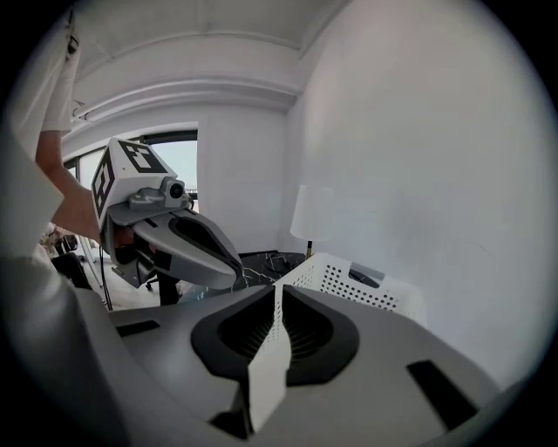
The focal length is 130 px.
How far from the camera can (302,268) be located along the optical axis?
280 mm

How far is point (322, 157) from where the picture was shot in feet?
2.836

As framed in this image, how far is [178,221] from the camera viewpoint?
12.3 centimetres

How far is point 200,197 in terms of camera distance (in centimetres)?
148.3

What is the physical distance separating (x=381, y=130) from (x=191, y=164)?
6.745 feet

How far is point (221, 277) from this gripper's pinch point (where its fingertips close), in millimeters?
45

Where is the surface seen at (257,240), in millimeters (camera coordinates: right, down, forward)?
(-322, 267, 1899)

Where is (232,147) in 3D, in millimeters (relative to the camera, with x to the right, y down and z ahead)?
(-556, -884, 1382)

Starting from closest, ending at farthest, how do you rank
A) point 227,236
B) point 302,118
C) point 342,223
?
point 342,223 < point 302,118 < point 227,236

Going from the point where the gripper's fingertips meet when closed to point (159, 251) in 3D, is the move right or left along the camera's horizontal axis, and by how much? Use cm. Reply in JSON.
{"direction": "left", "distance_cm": 9.0}

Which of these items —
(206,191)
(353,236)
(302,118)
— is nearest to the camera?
(353,236)

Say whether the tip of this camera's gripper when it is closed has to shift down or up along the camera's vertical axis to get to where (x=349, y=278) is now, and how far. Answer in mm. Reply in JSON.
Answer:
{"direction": "down", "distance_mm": 83}

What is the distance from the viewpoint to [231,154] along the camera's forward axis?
1.410 metres

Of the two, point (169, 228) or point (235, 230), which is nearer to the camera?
point (169, 228)

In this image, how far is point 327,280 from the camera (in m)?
0.325

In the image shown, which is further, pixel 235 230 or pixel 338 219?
pixel 235 230

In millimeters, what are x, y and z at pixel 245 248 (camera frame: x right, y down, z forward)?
(-499, 381, 1869)

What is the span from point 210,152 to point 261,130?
2.185 ft

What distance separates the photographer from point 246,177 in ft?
5.117

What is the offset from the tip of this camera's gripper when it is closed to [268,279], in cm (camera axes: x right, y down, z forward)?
(-3.8, 18.8, 41.8)

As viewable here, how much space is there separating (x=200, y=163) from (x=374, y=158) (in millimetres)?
1661

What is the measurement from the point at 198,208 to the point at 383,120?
1.878m

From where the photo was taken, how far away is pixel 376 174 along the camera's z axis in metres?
0.494

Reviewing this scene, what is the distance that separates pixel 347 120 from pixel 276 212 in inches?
54.98

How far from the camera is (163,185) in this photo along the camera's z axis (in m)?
0.115

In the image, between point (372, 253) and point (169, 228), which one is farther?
point (372, 253)

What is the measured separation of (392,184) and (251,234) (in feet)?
5.539
